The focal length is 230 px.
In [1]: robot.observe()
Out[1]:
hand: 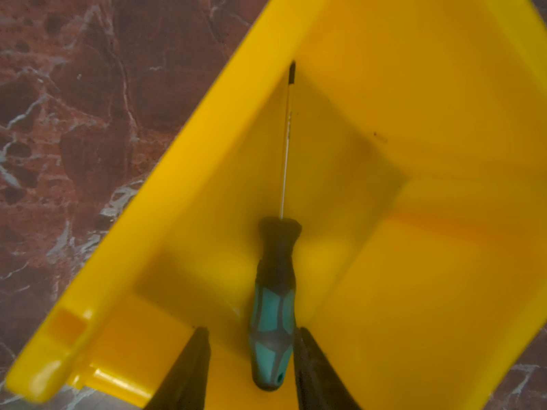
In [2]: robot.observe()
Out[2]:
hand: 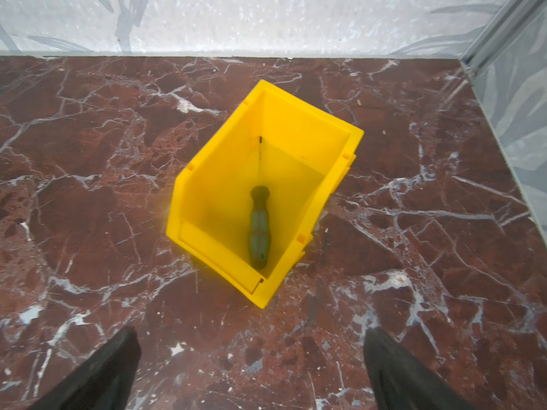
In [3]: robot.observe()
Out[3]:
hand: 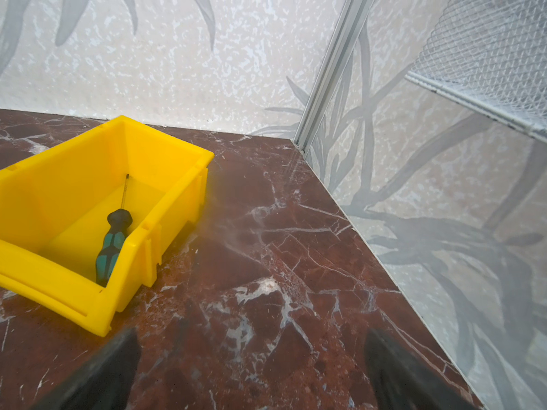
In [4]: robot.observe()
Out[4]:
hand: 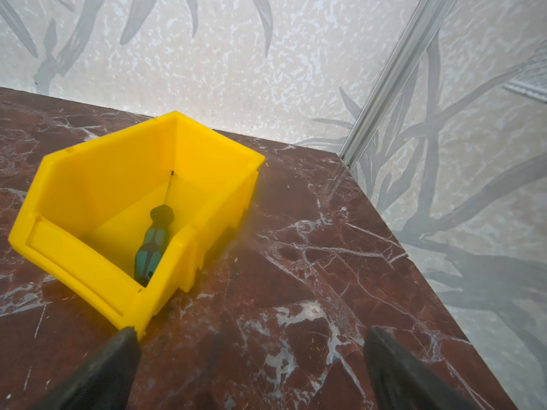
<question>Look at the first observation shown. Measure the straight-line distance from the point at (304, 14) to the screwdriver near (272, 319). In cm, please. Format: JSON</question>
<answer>{"result_cm": 11.1}</answer>
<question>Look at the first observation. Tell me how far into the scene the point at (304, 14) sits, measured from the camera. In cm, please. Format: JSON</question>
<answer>{"result_cm": 6.3}</answer>
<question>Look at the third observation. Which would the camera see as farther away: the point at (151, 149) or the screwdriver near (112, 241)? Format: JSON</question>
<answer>{"result": "point at (151, 149)"}</answer>
